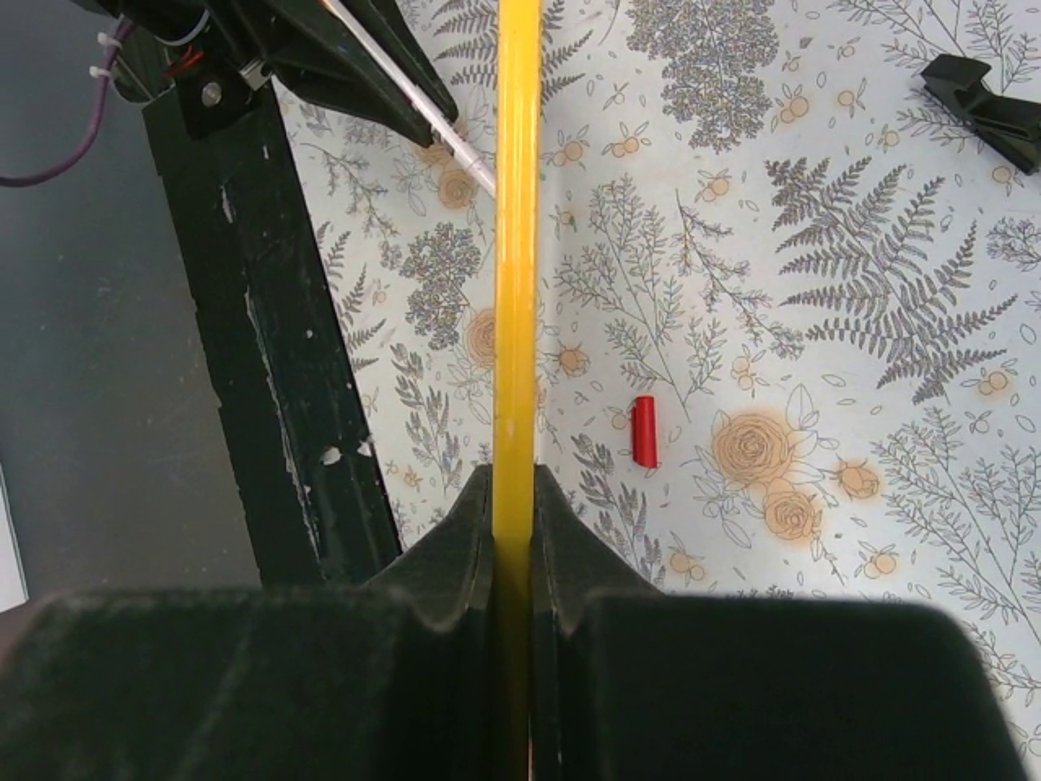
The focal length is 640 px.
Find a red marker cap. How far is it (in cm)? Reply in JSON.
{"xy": [644, 422], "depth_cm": 37.3}
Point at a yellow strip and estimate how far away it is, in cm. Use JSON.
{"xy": [514, 65], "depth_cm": 9.2}
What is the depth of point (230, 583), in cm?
48.1
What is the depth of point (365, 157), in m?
0.454
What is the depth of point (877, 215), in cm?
34.3
